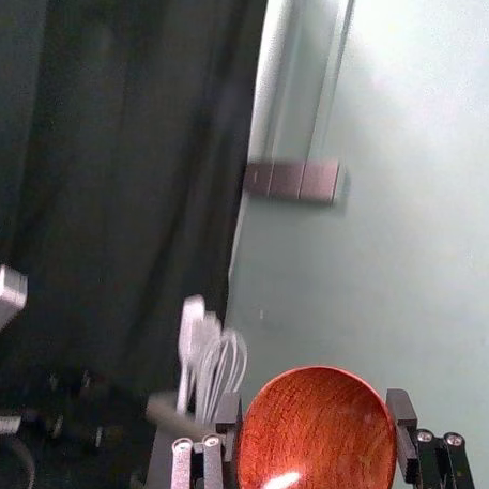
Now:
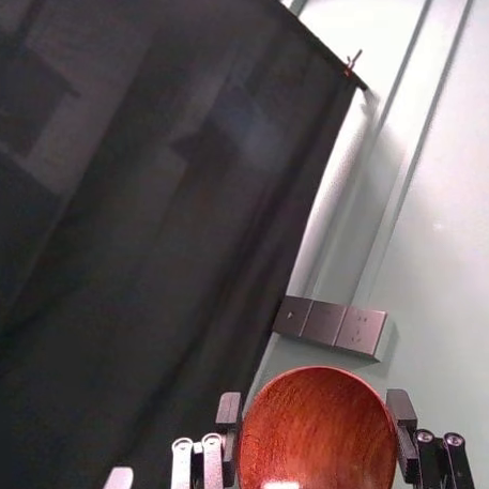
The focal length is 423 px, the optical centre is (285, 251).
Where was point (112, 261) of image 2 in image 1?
[90, 154]
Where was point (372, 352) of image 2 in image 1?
[331, 198]
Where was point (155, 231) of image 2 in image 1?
[120, 119]
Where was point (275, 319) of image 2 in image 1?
[243, 180]
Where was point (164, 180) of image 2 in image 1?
[115, 65]
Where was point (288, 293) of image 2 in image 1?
[250, 155]
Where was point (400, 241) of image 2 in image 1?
[344, 93]
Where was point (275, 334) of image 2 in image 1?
[245, 192]
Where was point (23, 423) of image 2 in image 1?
[58, 302]
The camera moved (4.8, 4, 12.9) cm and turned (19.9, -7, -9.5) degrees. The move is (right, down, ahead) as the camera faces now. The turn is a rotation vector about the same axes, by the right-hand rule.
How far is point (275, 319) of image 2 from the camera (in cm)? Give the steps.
Same point in image 1: (243, 180)
Lens distortion: small
Corrected for the turn = (243, 180) rotated by (-19.9, 7, 9.5) degrees = (295, 326)
Parallax in x = 295 - 275 = 20 px
Pixels from centre = 295 - 285 = 10 px
Depth = (focal length × move right - pixels from centre × move ahead) / parallax = (423 × 4.8 - 10 × 12.9) / 20 = (2030.4 - 129) / 20 = 1901.4 / 20 = 95.1 cm
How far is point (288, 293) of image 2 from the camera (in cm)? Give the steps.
Same point in image 1: (250, 155)
Lens distortion: small
Corrected for the turn = (250, 155) rotated by (-19.9, 7, 9.5) degrees = (306, 303)
Parallax in x = 306 - 288 = 18 px
Pixels from centre = 306 - 285 = 21 px
Depth = (focal length × move right - pixels from centre × move ahead) / parallax = (423 × 4.8 - 21 × 12.9) / 18 = (2030.4 - 270.9) / 18 = 1759.5 / 18 = 97.8 cm
